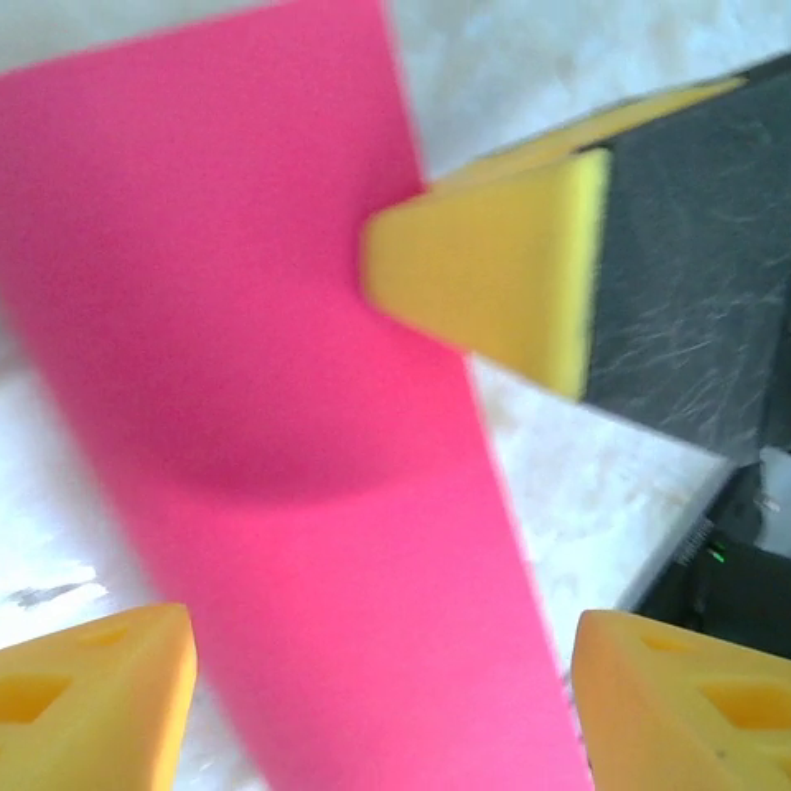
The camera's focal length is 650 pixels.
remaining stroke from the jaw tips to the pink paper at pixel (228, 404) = 48 millimeters
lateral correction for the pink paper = Left
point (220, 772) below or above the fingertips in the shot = Below
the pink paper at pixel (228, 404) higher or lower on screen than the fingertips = Higher
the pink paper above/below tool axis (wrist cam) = Up: 14 millimeters
